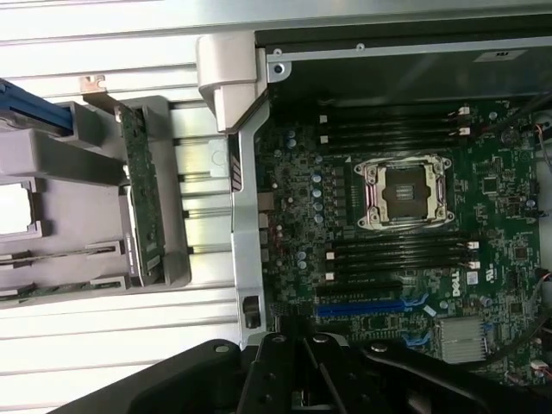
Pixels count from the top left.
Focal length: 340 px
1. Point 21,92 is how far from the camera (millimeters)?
Relative to the camera, point 21,92 sits at a depth of 259 mm.
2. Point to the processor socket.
404,191
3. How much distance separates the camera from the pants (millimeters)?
I'd need a view that shows the pants, and this one doesn't.
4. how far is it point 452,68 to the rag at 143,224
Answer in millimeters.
The camera can't see the rag from here.
